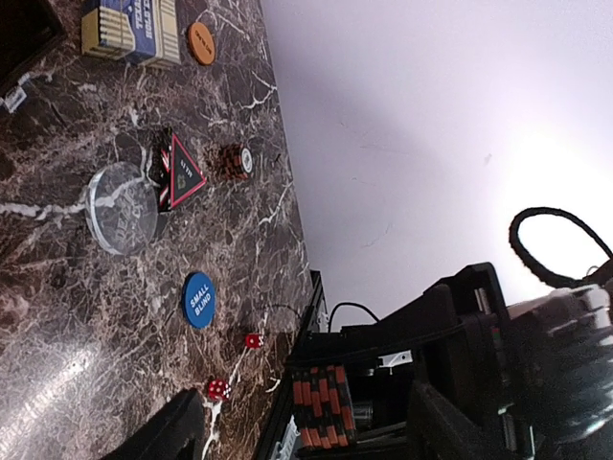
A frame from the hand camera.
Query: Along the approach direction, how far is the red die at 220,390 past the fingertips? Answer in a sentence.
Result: The forward distance from the fingertips along the tool axis to the red die at 220,390 is 12.5 cm.
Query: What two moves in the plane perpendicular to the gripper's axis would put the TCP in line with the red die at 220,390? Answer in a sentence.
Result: The alignment correction needed for the red die at 220,390 in the gripper's own frame is 7.3 cm to the left and 15.4 cm down.
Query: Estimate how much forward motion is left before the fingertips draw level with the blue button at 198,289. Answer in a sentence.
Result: For the fingertips to be even with the blue button at 198,289, the arm must advance 16.5 cm.
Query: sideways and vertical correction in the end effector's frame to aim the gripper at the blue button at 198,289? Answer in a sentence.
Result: The in-plane displacement from the gripper axis to the blue button at 198,289 amounts to 8.9 cm to the left and 7.0 cm down.
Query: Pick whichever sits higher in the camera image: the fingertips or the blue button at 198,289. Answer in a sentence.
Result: The blue button at 198,289 is higher in the camera image.
